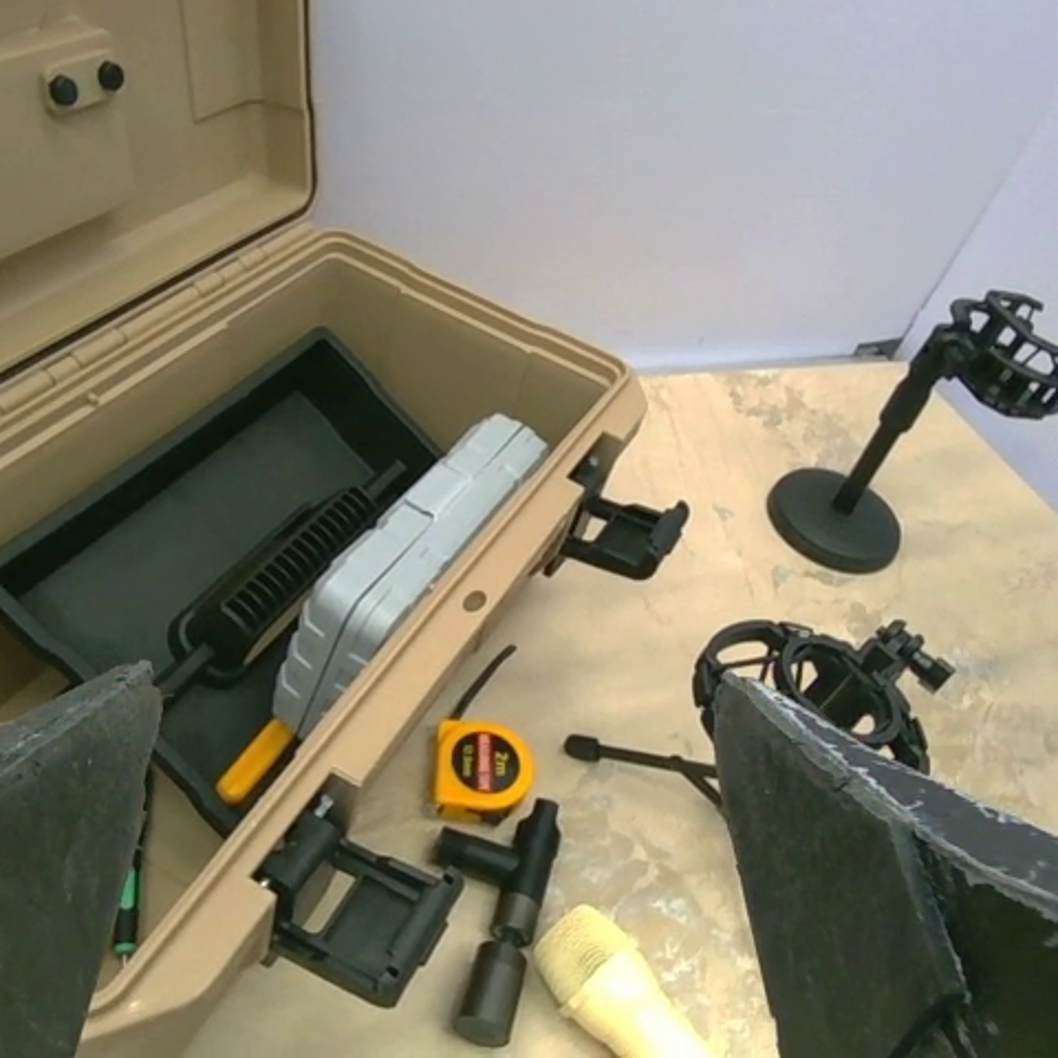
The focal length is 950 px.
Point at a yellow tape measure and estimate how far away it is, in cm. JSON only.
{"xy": [483, 759], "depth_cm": 54.0}
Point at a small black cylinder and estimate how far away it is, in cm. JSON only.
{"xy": [490, 1001], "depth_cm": 44.2}
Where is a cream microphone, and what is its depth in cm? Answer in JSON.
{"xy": [600, 979], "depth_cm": 44.2}
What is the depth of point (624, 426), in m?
0.53
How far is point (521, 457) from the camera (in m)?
0.54
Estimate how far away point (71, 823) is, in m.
0.11
